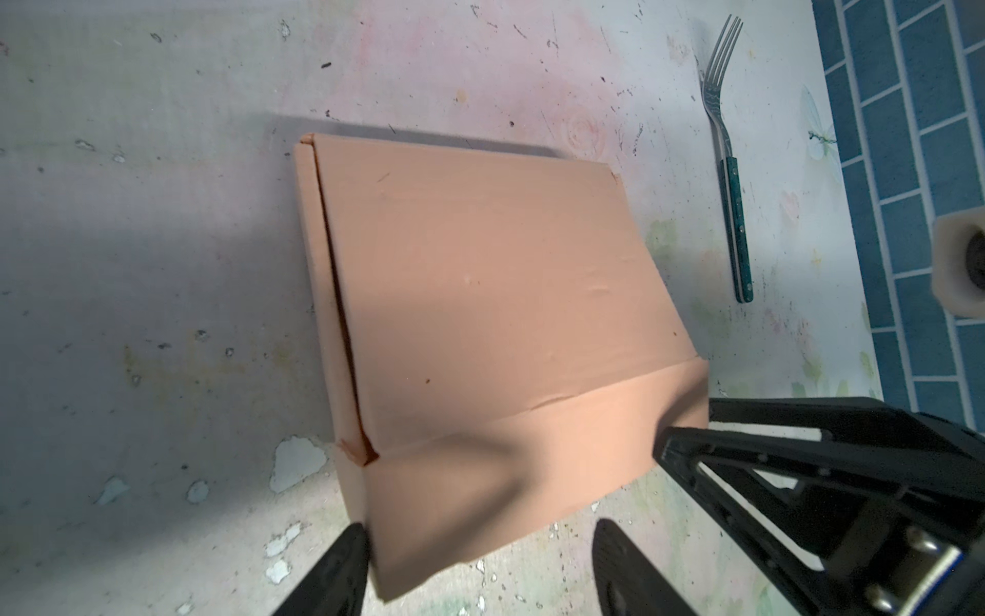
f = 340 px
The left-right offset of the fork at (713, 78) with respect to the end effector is 0.214 m right.
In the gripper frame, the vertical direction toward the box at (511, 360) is up.
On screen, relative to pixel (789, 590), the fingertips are higher.
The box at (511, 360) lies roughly 0.051 m from the fingertips.
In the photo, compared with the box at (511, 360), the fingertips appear lower.
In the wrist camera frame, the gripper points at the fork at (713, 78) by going up.
